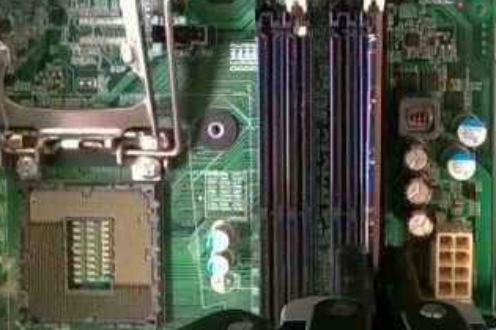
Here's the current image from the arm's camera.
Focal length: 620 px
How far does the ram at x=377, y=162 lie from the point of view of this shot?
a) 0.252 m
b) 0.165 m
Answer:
b)
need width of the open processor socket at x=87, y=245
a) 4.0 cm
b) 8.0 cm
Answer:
a)
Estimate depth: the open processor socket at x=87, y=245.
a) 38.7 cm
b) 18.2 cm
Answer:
b)
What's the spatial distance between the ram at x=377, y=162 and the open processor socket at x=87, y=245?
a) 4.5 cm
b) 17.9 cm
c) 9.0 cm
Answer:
c)
